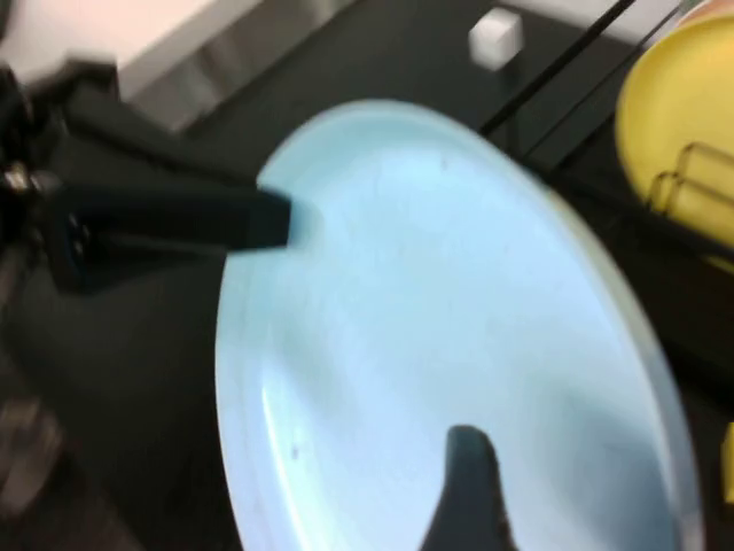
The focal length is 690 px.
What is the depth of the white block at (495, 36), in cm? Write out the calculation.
Physical span ≈ 4.9 cm
Opposite edges: (479, 20), (514, 56)
Span in the image = sqrt((514 - 479)^2 + (56 - 20)^2) = 50 px
Depth = focal length * physical span / span in the image = 690 * 4.9 / 50 = 67.6 cm
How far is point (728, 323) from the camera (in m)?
0.46
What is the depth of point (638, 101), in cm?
46.0
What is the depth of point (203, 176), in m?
0.22
